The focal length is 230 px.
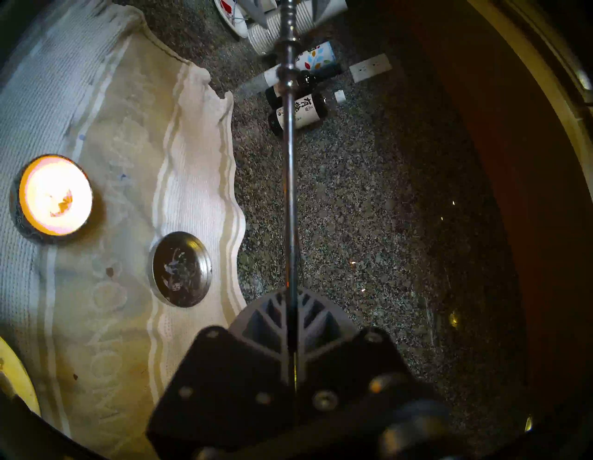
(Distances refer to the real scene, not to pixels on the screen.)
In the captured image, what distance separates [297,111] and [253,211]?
12.06 inches

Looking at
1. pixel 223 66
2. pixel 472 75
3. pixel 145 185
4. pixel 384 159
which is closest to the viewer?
pixel 145 185

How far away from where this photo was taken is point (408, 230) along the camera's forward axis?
1.561 ft

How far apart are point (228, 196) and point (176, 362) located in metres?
0.237

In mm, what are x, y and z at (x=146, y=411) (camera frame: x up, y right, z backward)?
(-164, -130, -162)

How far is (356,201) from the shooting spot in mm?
538

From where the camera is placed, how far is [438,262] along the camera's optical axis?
0.439 m

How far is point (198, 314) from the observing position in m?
0.246

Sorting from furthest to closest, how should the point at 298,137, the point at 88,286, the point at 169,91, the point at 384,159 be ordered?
the point at 298,137 > the point at 384,159 > the point at 169,91 > the point at 88,286

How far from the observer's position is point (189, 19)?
1.146ft

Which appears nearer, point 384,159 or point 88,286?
point 88,286

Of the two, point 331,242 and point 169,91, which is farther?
point 331,242

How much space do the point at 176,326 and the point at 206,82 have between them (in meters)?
0.360

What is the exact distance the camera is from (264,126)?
0.556 m

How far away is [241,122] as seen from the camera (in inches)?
17.85

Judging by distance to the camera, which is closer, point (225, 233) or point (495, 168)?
point (225, 233)

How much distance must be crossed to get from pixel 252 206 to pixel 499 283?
0.507m

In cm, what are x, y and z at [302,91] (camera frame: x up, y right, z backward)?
(36.4, 2.6, -57.5)

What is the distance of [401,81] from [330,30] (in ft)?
1.151

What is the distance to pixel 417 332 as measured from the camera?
42.9cm

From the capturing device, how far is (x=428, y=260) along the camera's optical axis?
44.8cm

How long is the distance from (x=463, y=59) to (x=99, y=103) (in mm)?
584

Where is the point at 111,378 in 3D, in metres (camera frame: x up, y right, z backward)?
(-0.122, -0.147, -0.148)
